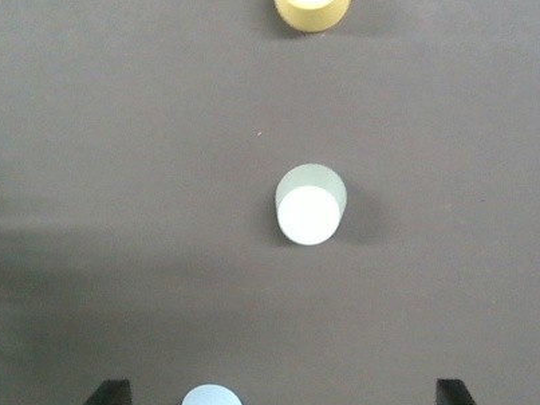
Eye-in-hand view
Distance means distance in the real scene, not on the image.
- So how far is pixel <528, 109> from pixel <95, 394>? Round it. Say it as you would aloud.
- fifty-one centimetres
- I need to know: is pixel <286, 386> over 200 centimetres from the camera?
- no
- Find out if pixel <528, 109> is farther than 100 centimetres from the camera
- no
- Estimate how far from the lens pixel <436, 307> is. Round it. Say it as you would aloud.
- fifty-seven centimetres
